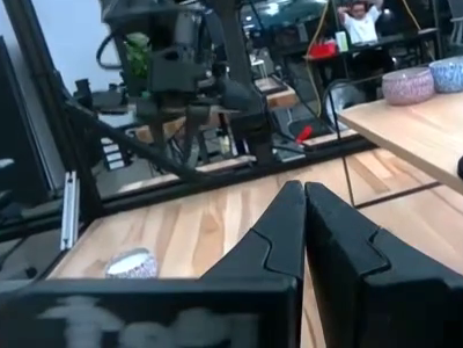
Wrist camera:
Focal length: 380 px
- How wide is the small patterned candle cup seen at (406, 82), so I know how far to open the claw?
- About 6.3 centimeters.
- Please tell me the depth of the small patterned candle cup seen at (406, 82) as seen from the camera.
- About 46.5 centimeters.
